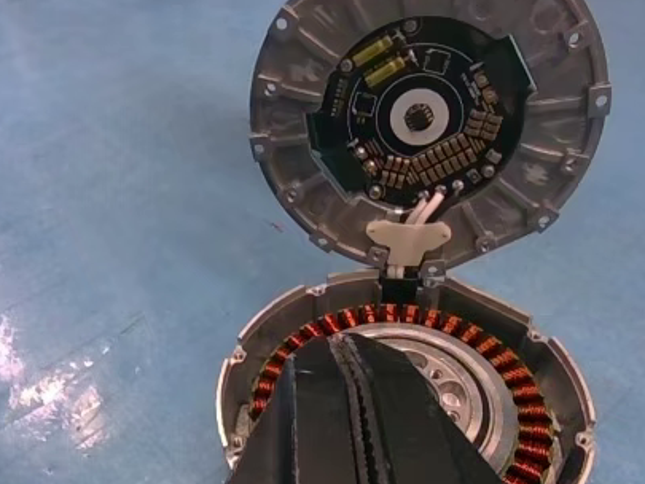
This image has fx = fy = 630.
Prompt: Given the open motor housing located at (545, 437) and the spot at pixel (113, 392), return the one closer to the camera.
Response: the open motor housing located at (545, 437)

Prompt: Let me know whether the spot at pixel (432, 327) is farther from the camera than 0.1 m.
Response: yes

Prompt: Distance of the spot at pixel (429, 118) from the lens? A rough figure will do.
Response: 0.18 m

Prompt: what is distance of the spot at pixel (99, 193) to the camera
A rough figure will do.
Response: 0.29 m

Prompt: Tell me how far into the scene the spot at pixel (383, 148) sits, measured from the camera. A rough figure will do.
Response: 0.19 m

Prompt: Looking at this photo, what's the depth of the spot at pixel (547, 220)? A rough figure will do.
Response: 0.19 m

